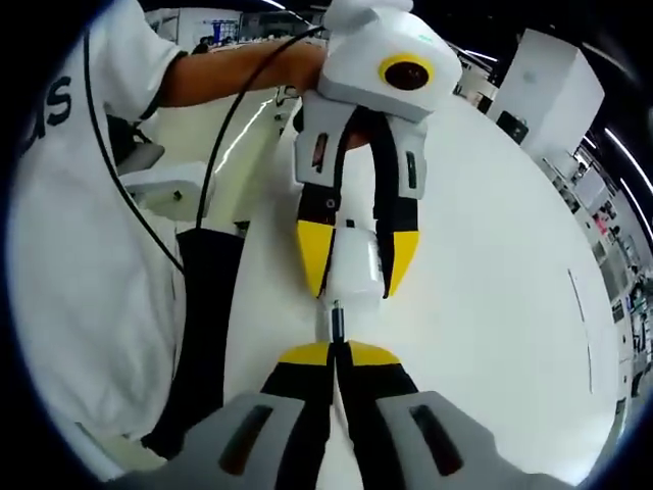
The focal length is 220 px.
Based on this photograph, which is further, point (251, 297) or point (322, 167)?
point (251, 297)

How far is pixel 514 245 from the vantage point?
0.243 metres

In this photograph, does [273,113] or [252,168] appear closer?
[252,168]

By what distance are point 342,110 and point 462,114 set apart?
973 millimetres

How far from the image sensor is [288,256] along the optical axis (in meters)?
0.165

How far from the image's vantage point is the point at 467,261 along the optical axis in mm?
201

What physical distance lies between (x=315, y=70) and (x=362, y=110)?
4.8 cm

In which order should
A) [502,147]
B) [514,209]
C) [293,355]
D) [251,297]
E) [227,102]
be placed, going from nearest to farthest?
[293,355]
[251,297]
[514,209]
[502,147]
[227,102]

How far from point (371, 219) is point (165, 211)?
1.303m

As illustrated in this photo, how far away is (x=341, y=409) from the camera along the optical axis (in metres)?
0.110

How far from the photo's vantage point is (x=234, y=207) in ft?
3.732

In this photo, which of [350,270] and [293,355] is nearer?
[293,355]

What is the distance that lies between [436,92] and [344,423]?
211 millimetres

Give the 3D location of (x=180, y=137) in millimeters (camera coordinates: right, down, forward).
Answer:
(-1432, -1012, 1357)

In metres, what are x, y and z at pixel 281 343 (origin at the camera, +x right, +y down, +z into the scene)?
(-0.037, 0.062, 0.128)

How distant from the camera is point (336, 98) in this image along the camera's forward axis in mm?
111

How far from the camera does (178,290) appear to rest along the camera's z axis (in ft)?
0.762

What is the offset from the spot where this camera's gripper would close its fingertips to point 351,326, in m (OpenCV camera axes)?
(-0.002, -0.001, 0.017)

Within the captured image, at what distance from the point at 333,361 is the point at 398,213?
98 mm

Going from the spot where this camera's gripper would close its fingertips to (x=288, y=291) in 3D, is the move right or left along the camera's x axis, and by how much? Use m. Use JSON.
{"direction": "left", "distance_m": 0.047}

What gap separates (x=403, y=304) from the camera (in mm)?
161

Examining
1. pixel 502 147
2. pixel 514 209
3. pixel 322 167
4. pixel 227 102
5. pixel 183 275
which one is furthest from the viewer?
pixel 227 102

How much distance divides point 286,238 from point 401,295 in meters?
0.104

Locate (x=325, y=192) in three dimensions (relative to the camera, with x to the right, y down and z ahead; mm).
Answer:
(-7, -33, 123)

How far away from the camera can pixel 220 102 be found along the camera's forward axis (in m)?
1.851

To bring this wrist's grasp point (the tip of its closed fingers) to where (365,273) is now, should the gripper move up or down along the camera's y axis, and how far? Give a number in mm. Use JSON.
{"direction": "up", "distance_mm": 40}

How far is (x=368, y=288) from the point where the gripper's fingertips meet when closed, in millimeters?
32
